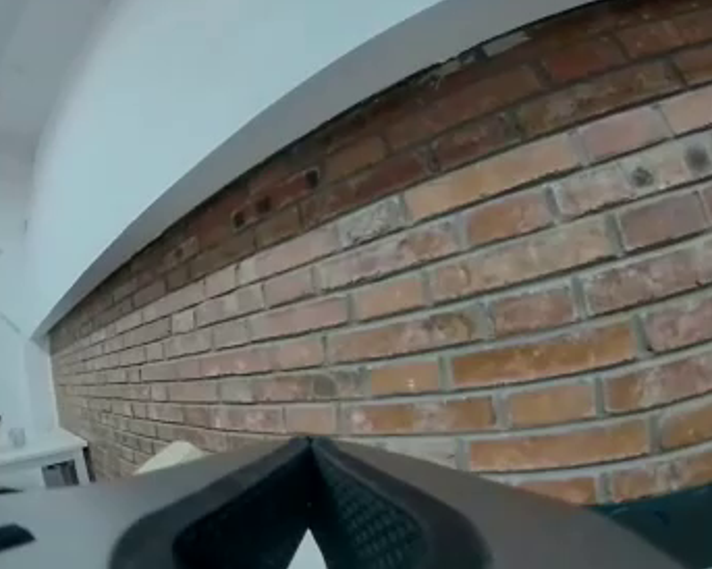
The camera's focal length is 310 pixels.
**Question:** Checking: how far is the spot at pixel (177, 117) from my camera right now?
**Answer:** The camera is 20.6 in from the spot at pixel (177, 117).

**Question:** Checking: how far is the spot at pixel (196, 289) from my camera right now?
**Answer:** The camera is 27.4 in from the spot at pixel (196, 289).

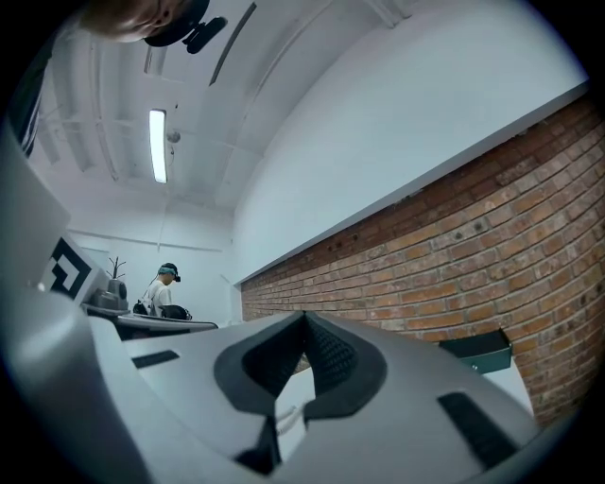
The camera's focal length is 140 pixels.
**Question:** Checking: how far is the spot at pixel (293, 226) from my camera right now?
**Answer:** The camera is 40.3 in from the spot at pixel (293, 226).

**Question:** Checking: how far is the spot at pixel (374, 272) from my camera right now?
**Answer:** The camera is 25.6 in from the spot at pixel (374, 272).

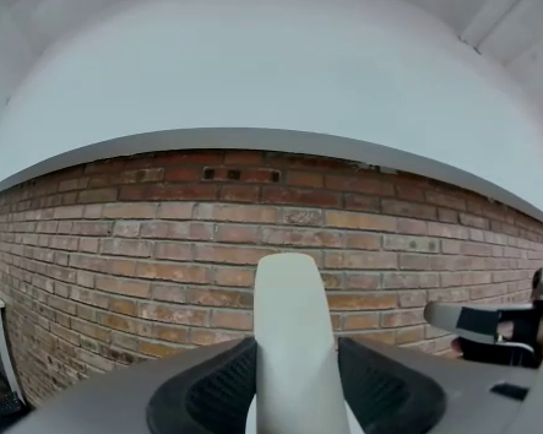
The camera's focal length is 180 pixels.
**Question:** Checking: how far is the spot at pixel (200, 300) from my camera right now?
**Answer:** The camera is 18.5 in from the spot at pixel (200, 300).

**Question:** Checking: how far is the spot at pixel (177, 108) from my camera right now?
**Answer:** The camera is 17.8 in from the spot at pixel (177, 108).

